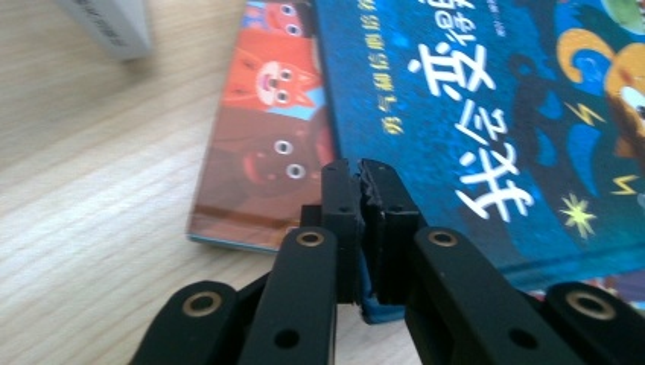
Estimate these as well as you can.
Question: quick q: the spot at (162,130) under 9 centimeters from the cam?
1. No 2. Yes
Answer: 1. No

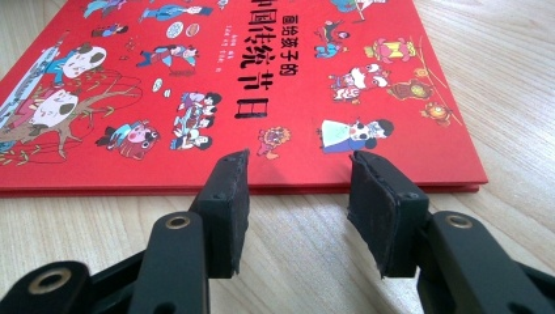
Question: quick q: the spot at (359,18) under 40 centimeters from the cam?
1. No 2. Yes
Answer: 2. Yes

